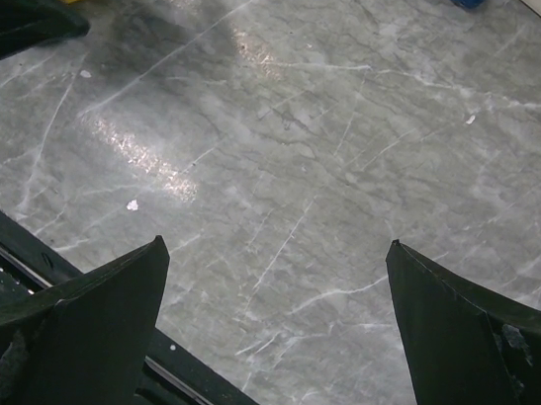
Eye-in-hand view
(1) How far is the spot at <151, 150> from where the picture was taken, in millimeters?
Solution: 305 millimeters or so.
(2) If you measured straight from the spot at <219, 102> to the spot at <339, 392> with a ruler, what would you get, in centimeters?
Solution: Best guess: 24.9 centimeters.
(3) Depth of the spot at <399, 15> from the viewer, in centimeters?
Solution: I'd estimate 27.2 centimeters.
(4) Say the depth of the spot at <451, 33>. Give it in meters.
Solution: About 0.269 meters.
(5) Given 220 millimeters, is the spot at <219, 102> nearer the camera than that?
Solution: No.
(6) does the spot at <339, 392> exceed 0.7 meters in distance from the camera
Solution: No.
